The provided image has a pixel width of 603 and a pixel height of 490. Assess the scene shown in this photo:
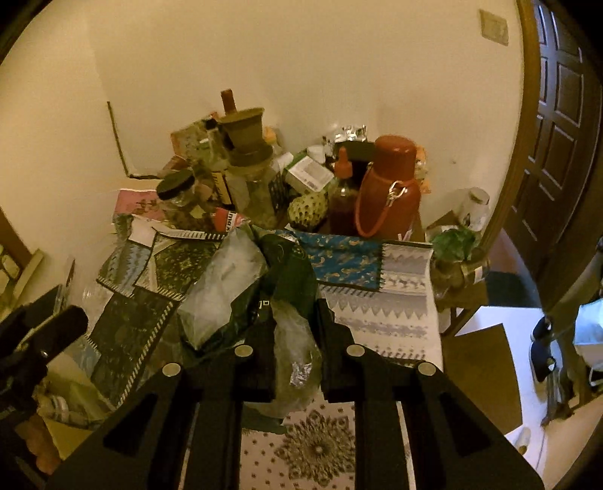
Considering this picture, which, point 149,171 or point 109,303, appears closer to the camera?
point 109,303

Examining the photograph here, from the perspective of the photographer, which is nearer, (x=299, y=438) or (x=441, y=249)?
(x=299, y=438)

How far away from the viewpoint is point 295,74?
476 mm

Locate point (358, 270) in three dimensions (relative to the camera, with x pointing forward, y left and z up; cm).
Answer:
(37.1, -10.5, -3.4)

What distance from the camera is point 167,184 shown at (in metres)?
0.417

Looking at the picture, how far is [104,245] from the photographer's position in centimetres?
78.7

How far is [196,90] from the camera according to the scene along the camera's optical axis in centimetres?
55.4

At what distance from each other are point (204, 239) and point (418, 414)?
0.457 meters

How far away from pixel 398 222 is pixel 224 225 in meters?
0.314

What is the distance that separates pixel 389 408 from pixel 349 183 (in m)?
0.376

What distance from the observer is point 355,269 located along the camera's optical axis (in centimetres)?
37.3

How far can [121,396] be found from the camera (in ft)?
0.829

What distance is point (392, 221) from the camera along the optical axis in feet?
1.103

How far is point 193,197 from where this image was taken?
1.489ft

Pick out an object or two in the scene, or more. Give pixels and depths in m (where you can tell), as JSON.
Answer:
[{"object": "custard apple", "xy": [307, 205], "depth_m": 0.430}, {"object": "brown door", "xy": [562, 150]}, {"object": "plant", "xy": [454, 245], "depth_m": 0.511}, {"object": "red flask", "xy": [388, 184], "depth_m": 0.308}]

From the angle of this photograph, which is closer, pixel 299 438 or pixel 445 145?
pixel 299 438

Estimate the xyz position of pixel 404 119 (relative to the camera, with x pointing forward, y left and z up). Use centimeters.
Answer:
(48.7, -28.5, 33.8)

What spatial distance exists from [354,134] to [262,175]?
0.999 feet
